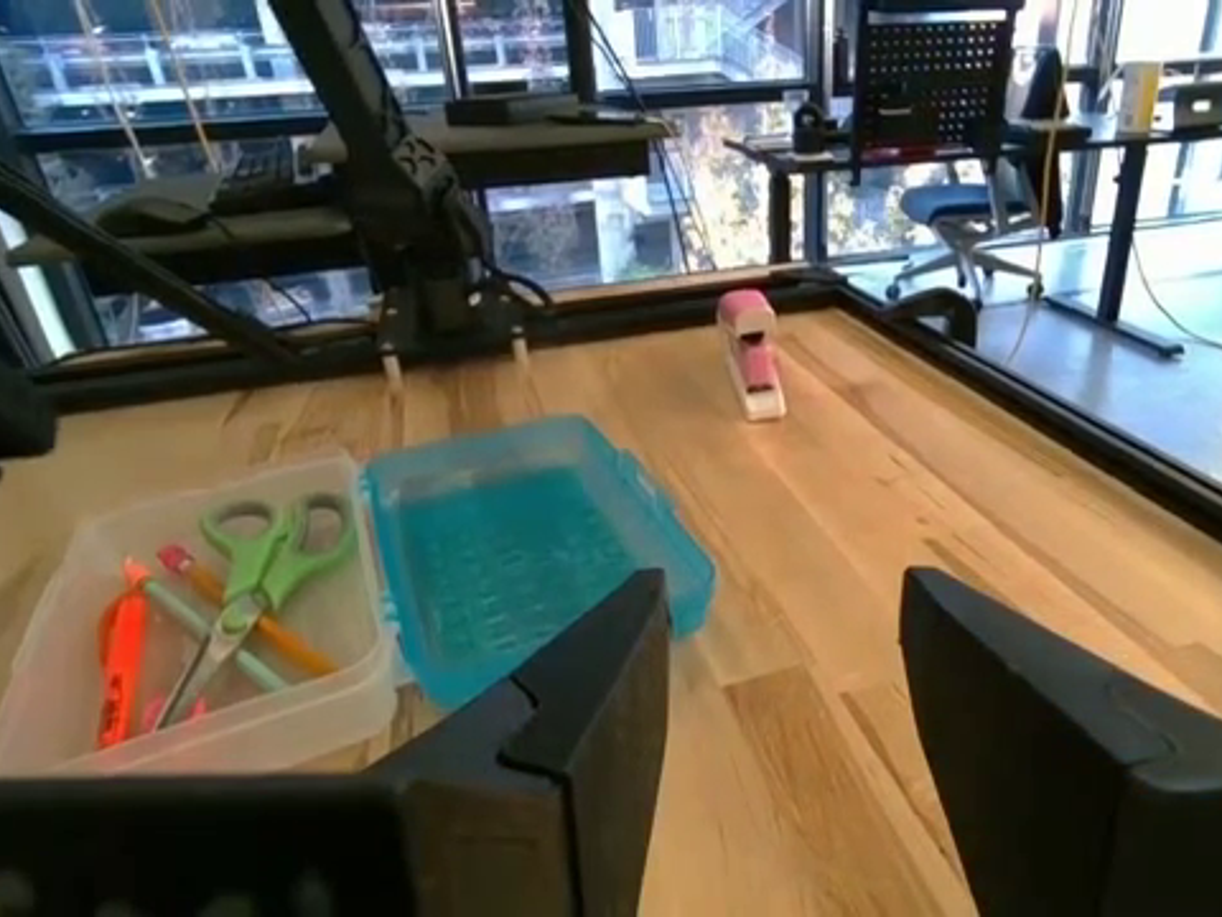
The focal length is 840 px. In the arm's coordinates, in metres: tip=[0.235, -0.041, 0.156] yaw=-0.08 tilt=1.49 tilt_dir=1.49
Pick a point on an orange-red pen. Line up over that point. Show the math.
Orange-red pen: pixel (123, 666)
Where the gripper would land: below the picture
Gap right in the picture: about -0.276 m
Gap up in the picture: about 0.197 m
Picture right, in the arm's axes = (cos(yaw), sin(yaw)) = (cos(-0.08), sin(-0.08)) = (0.997, -0.080)
Picture up, in the arm's axes = (-sin(yaw), cos(yaw)) = (0.080, 0.997)
Move = gap right * picture right + gap up * picture up = -0.276 * (0.997, -0.080) + 0.197 * (0.080, 0.997) = (-0.259, 0.218) m
Target = tip + move = (0.235, -0.041) + (-0.259, 0.218) = (-0.024, 0.177) m
Length of the move = sqrt((-0.259)^2 + 0.218^2) = 0.339 m
Lined up already (within 0.02 m)? 0.339 >= 0.02, so no
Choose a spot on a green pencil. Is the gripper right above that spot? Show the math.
Green pencil: pixel (263, 661)
Where the gripper would land: below the picture
Gap right in the picture: about -0.215 m
Gap up in the picture: about 0.200 m
Picture right, in the arm's axes = (cos(yaw), sin(yaw)) = (cos(-0.08), sin(-0.08)) = (0.997, -0.080)
Picture up, in the arm's axes = (-sin(yaw), cos(yaw)) = (0.080, 0.997)
Move = gap right * picture right + gap up * picture up = -0.215 * (0.997, -0.080) + 0.200 * (0.080, 0.997) = (-0.198, 0.217) m
Target = tip + move = (0.235, -0.041) + (-0.198, 0.217) = (0.037, 0.176) m
Length of the move = sqrt((-0.198)^2 + 0.217^2) = 0.294 m
Lined up (within 0.02 m)? 0.294 >= 0.02, so no
